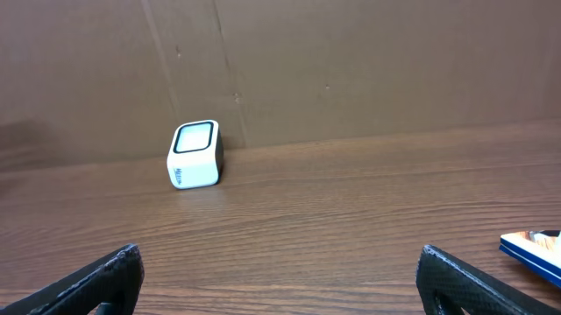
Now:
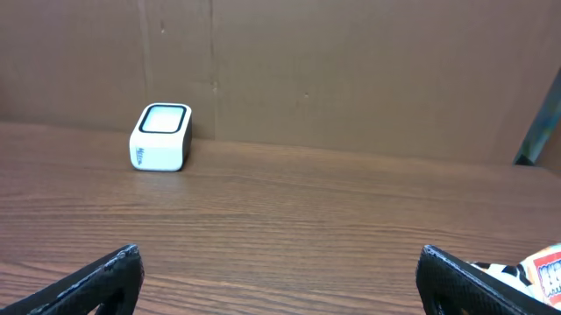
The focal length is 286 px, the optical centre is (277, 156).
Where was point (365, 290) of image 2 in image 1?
hidden
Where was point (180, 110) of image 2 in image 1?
[208, 126]
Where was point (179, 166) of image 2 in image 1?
[216, 179]
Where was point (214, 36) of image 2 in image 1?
[227, 48]
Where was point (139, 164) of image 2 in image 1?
[179, 184]
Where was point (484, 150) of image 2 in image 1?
[535, 106]
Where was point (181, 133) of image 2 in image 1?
[212, 147]
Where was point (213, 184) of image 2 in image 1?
[250, 191]
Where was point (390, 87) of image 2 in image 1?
[414, 60]
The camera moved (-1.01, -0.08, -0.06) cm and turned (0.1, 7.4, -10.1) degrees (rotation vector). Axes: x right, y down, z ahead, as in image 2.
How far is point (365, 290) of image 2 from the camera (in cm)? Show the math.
Match in image 1: hidden, so can't triangulate
Depth by eye ≈ 30.2 cm
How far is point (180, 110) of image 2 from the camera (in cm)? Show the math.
Match in image 1: (208, 126)
Lens distortion: small
Without the rotation = (208, 126) rotated by (-0.1, -7.4, 10.1) degrees = (174, 110)
Parallax in x = 174 - 180 = -6 px, too small to triangulate
Depth by eye ≈ 54.3 cm
